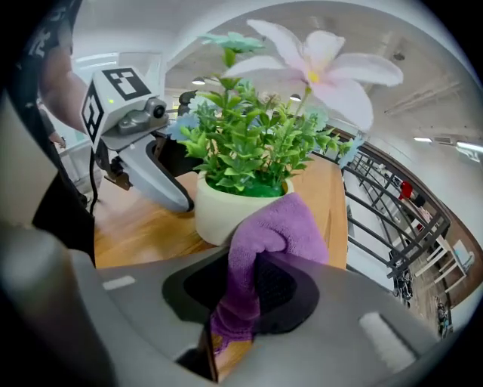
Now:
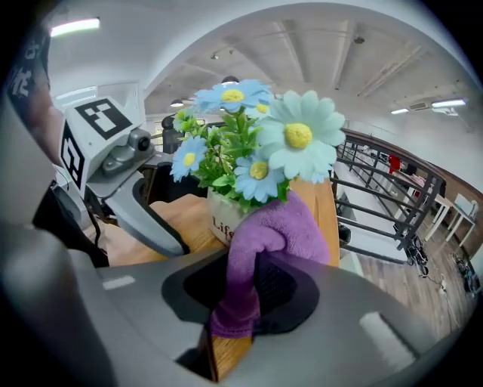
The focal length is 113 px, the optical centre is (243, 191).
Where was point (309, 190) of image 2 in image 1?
[323, 202]
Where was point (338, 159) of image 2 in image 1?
[350, 170]
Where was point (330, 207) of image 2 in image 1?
[342, 226]
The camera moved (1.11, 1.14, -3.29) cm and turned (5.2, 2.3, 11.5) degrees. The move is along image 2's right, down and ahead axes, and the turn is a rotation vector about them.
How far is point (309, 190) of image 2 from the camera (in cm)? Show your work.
In image 1: (323, 202)
Lens distortion: too large to triangulate
Estimated depth ≈ 28.5 cm
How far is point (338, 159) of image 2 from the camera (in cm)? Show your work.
In image 1: (350, 170)
Lens distortion: too large to triangulate
Estimated depth ≈ 74.8 cm
